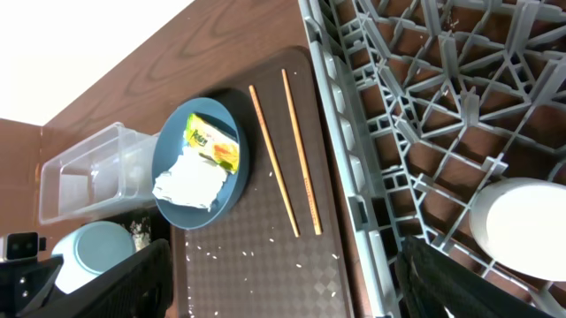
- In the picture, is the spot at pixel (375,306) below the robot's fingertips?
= yes
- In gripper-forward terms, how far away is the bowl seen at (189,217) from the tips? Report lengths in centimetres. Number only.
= 29.9
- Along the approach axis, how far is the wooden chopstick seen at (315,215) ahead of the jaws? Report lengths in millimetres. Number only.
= 225
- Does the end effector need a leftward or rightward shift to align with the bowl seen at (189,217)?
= left
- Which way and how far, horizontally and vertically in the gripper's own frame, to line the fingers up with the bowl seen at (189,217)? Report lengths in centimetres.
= 14.5 to the left / 20.3 down
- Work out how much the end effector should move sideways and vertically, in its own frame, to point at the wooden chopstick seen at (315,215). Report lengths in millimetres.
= 42 to the right / 145 down
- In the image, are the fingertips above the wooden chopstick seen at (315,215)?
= no
